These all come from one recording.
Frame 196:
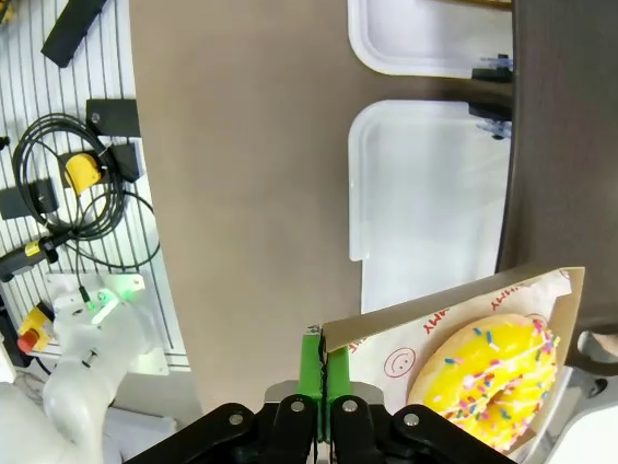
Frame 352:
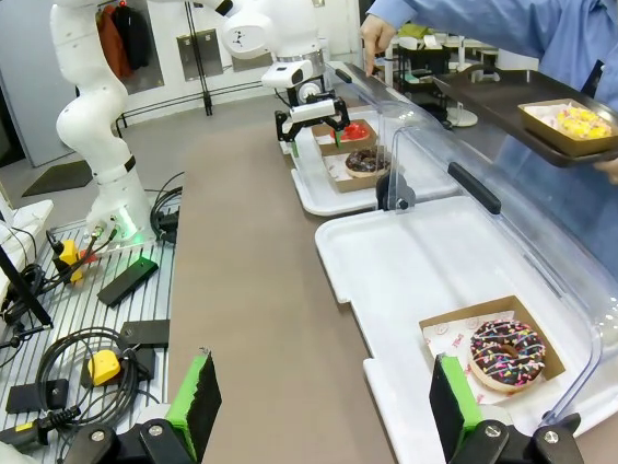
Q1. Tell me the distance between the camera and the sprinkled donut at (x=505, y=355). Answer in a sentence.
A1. The image puts the sprinkled donut at (x=505, y=355) at a depth of 0.388 metres.

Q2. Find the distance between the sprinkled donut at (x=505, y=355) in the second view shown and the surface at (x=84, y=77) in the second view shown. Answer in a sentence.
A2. distance from the sprinkled donut at (x=505, y=355) in the second view shown to the surface at (x=84, y=77) in the second view shown is roughly 0.923 metres

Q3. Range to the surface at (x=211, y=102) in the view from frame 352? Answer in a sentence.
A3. Measured from the camera, the surface at (x=211, y=102) in the view from frame 352 is 4.392 metres away.

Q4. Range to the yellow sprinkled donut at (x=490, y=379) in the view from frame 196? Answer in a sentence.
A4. The distance between the lens and the yellow sprinkled donut at (x=490, y=379) in the view from frame 196 is 0.153 metres.

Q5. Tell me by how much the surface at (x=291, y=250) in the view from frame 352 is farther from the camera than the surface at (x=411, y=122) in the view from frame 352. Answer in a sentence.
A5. From the viewpoint, the surface at (x=291, y=250) in the view from frame 352 is farther than the surface at (x=411, y=122) in the view from frame 352 by approximately 0.089 metres.

